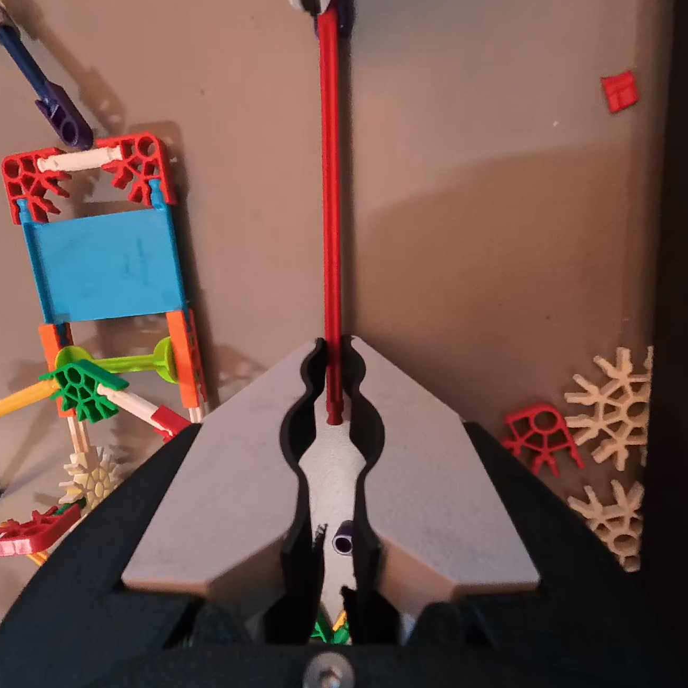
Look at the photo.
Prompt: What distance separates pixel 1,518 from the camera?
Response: It's about 8.9 in away.

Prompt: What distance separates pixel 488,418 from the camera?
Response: It's about 5.7 in away.

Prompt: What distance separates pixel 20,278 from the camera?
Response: It's about 7.7 in away.

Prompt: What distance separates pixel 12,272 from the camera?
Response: It's about 7.7 in away.

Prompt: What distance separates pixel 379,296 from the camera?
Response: It's about 5.9 in away.

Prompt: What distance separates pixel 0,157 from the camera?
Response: It's about 7.4 in away.

